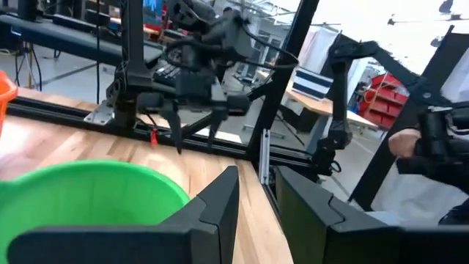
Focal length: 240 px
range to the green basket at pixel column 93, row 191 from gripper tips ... 236 mm
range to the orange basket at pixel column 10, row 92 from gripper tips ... 419 mm
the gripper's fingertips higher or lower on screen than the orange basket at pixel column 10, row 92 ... lower
